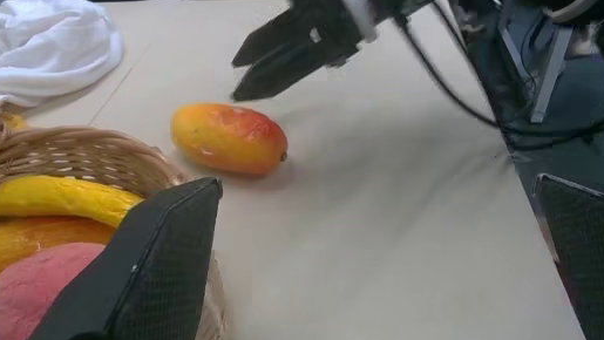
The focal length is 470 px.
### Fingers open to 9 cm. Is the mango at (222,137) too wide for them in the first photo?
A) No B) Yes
A) No

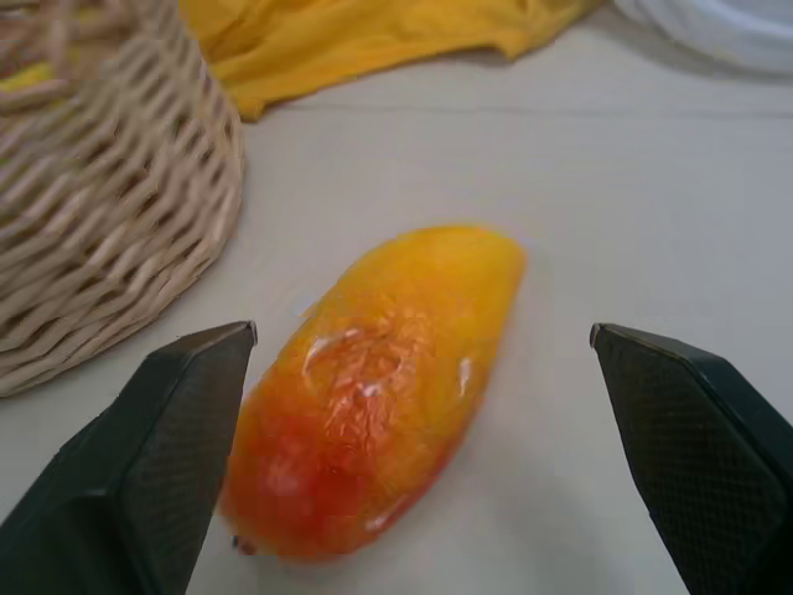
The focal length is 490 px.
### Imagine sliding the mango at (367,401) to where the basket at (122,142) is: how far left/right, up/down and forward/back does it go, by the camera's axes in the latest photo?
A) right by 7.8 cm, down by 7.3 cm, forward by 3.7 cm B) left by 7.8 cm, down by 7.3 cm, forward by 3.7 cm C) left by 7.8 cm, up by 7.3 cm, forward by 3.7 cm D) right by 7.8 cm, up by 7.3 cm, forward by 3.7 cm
C) left by 7.8 cm, up by 7.3 cm, forward by 3.7 cm

